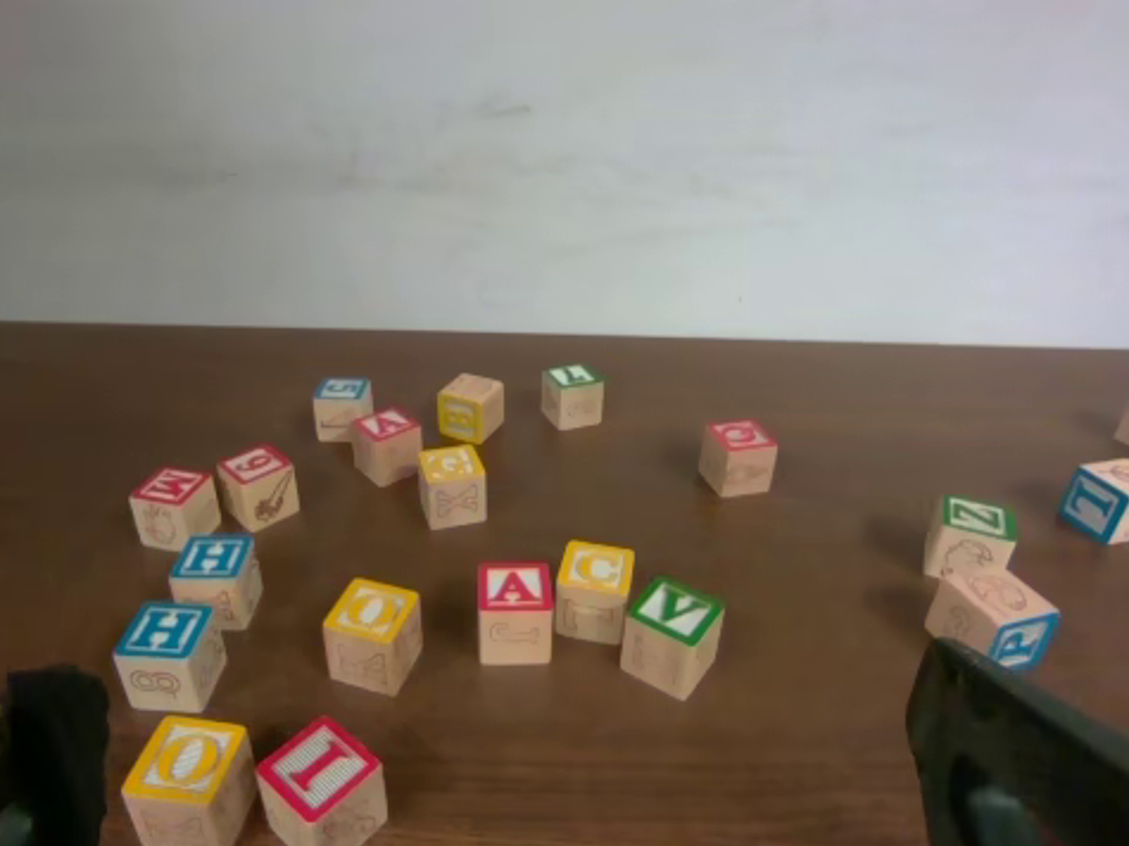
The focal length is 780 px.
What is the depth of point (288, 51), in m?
0.536
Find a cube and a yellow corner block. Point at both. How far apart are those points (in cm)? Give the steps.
Cube: at (167, 654), depth ≈ 28.7 cm
Yellow corner block: at (188, 752), depth ≈ 25.3 cm
Gap across the image ≈ 3.1 cm
Depth gap = 28.7 - 25.3 = 3.4 cm
Straight-line distance = √(gap across the image² + depth gap²) = √(3.1² + 3.4²) = 4.6 cm
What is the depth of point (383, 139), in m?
0.560
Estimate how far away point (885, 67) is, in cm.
50.9
